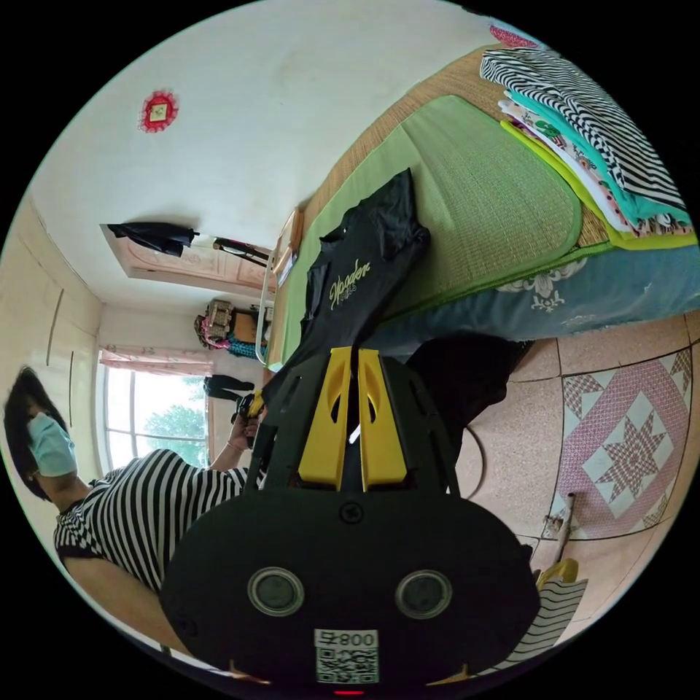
what depth is the surface at x=230, y=310 at
Answer in a sentence.
Seen from the camera, the surface at x=230, y=310 lies at a depth of 3.19 metres.

Along the viewing direction, how far away is the surface at x=242, y=277? Answer in a sentence.
From the lens, the surface at x=242, y=277 is about 2.83 metres away.

Need depth of the surface at x=226, y=428 from the camera. Answer in a sentence.
The camera sees the surface at x=226, y=428 at a depth of 3.67 metres.

is the surface at x=224, y=395 more distant from the lens than the surface at x=208, y=249
yes

how far away is the surface at x=242, y=277 from the surface at x=224, y=395
Answer in a sentence.
Between the surface at x=224, y=395 and the surface at x=242, y=277, the distance is 2.30 metres.

How far off is the surface at x=211, y=233 from whoever took this picture? Answer in a sentence.
The estimated depth of the surface at x=211, y=233 from the camera is 1.69 metres.

distance from the surface at x=398, y=238 to the surface at x=226, y=428? Answer in a sentence.
The distance separating the surface at x=398, y=238 and the surface at x=226, y=428 is roughly 4.63 metres.

So how far is the surface at x=230, y=310 from the surface at x=208, y=249? Answer in a sentence.
From the surface at x=230, y=310 to the surface at x=208, y=249 it is 1.35 metres.

